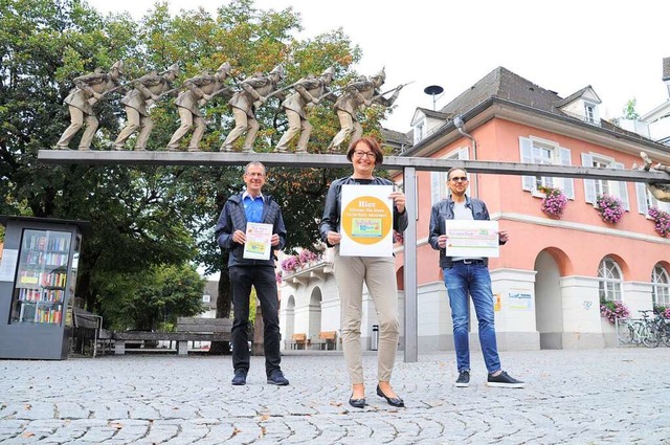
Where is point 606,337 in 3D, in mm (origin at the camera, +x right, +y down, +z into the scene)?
(9933, 4211, 22328)

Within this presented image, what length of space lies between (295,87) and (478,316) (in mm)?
6369

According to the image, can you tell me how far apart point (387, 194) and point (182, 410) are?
7.32 feet

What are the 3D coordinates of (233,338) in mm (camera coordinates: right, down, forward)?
(-1059, 1218, 6402)

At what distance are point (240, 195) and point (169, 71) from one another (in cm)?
553

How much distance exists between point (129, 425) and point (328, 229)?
200 cm

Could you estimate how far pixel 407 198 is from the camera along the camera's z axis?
35.7 feet

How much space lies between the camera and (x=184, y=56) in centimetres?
1930

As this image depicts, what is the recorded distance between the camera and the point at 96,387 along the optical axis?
5.95 m

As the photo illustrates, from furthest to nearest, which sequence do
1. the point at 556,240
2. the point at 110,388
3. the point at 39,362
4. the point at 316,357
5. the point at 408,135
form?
1. the point at 408,135
2. the point at 556,240
3. the point at 316,357
4. the point at 39,362
5. the point at 110,388

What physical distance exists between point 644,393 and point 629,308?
65.7ft

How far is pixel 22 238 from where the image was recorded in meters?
11.8

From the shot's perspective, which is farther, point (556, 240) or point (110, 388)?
point (556, 240)

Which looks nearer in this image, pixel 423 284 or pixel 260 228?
pixel 260 228

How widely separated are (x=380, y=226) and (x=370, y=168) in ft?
1.65

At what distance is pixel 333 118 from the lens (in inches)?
701

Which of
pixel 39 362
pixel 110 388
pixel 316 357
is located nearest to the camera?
pixel 110 388

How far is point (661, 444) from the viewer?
125 inches

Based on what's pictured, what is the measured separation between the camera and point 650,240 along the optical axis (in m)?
25.3

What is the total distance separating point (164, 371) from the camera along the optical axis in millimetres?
8922

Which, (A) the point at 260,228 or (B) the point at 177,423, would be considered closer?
(B) the point at 177,423

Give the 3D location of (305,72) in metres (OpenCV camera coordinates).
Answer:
(-0.92, -4.62, 18.84)

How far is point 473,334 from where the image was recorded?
20.9m
